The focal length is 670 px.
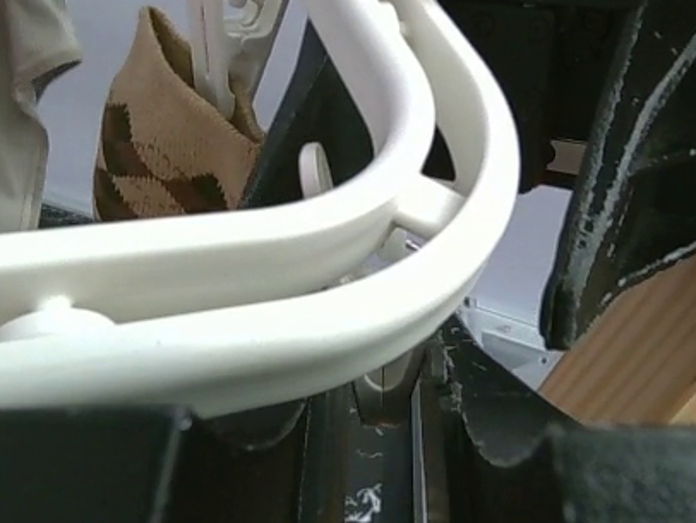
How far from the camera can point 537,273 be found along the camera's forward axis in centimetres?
87.7

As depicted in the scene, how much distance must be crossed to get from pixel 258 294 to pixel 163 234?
0.043 feet

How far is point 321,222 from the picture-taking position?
76 mm

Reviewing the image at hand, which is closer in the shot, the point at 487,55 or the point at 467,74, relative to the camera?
the point at 467,74

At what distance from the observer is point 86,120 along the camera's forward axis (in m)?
0.776

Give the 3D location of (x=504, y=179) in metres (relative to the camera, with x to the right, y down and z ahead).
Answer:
(0.021, -0.011, 0.087)

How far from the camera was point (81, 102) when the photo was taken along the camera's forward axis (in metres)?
0.761

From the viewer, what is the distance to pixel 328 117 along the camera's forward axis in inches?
5.78

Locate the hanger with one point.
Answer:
(189,295)

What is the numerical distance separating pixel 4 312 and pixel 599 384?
0.176m

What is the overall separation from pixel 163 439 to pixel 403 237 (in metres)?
0.051

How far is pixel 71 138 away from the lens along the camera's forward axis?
790 mm

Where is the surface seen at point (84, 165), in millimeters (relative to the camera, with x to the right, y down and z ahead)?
(-311, -115, 810)

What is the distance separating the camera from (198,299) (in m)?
0.074

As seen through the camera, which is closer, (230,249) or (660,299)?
(230,249)

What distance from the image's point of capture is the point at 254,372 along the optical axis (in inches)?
2.74

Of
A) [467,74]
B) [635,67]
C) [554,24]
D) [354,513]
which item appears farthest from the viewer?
[354,513]

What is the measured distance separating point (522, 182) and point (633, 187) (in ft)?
0.190
